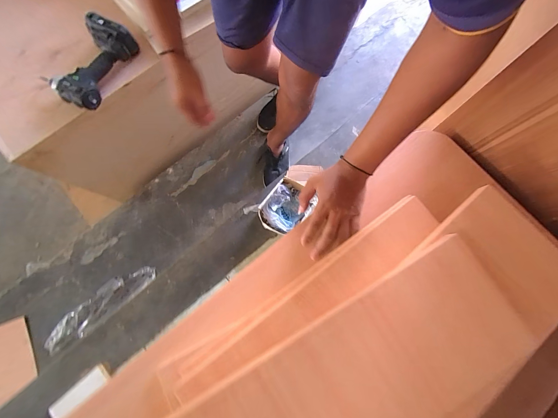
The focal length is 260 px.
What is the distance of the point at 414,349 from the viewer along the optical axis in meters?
0.273

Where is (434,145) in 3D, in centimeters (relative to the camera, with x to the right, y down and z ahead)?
(29.5, -12.2, 48.2)

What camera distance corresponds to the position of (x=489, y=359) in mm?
267

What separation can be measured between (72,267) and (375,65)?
5.114 ft

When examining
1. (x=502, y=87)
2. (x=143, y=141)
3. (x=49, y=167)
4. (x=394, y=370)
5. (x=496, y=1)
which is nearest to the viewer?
(x=496, y=1)

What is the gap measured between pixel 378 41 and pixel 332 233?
1229 millimetres

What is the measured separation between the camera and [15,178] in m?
1.284

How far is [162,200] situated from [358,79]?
1036mm

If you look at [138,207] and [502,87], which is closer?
[502,87]

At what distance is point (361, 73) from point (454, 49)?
41.45 inches

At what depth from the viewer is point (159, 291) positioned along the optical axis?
30.93 inches

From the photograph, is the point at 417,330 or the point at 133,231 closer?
the point at 417,330

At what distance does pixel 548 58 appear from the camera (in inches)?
12.25

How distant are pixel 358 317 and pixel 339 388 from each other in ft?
0.238

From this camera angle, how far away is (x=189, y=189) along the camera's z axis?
3.591 feet

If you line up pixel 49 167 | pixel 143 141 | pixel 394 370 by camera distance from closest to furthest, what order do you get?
pixel 394 370, pixel 49 167, pixel 143 141

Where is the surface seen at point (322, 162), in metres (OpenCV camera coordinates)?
(0.146, -0.157, 0.861)

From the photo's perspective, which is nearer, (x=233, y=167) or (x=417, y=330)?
(x=417, y=330)

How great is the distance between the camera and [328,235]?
0.405 metres

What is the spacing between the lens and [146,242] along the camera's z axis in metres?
1.033

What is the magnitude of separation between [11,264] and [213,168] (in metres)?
1.006

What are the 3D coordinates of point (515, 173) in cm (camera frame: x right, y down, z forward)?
(39.9, -6.0, 42.7)

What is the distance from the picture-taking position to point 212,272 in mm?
800
